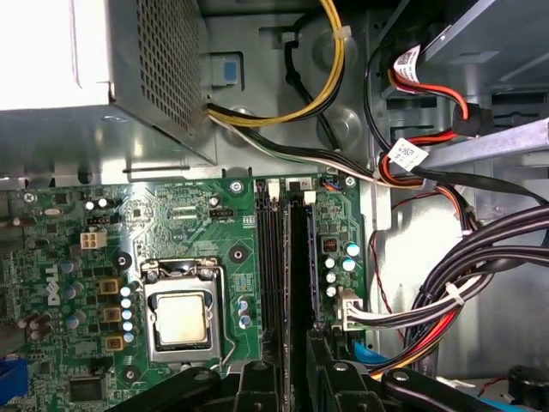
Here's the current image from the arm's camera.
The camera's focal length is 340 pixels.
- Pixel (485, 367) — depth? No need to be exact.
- Pixel (485, 367) sits about 24 cm away.
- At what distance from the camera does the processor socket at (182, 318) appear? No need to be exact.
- Looks like 22 cm.
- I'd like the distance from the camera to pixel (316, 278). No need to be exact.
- 19 cm.
